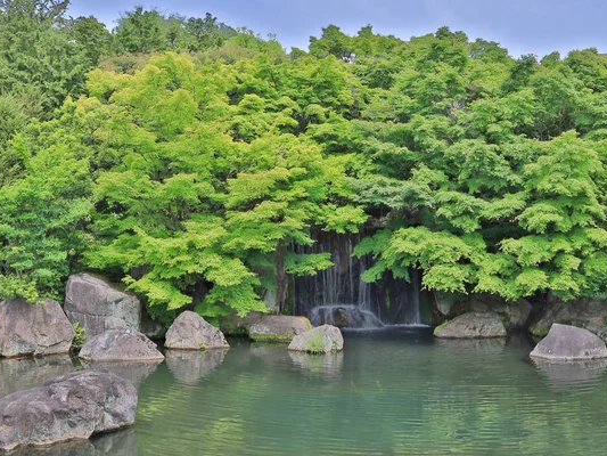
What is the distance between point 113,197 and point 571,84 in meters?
18.6

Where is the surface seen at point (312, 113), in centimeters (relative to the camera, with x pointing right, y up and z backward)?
(41, 513, -2935)

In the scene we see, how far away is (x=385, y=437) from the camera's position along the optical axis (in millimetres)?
12104

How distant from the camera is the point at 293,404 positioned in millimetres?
14592

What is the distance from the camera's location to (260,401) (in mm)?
14802

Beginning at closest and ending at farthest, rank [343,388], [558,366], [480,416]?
[480,416]
[343,388]
[558,366]

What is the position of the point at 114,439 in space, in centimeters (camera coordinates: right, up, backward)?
(-347, -388, -1198)

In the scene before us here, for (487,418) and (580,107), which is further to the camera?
(580,107)

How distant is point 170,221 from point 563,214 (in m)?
14.4

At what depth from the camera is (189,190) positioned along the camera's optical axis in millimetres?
23330

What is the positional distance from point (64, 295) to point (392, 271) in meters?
13.2

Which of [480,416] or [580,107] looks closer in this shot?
[480,416]

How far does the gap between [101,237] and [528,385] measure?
636 inches

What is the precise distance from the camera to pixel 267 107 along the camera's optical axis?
29.3 meters

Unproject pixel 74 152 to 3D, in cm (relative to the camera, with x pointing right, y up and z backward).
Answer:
(-872, 289, -2487)

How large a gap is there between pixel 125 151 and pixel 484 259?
14.2m

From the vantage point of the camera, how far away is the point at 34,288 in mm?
20282

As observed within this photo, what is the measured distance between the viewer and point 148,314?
24.6m

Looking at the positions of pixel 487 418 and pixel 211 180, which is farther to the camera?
pixel 211 180

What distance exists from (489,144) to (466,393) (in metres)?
13.0

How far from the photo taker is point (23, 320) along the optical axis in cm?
2062

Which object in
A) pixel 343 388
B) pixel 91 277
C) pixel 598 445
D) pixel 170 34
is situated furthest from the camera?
pixel 170 34

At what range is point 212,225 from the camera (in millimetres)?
23246
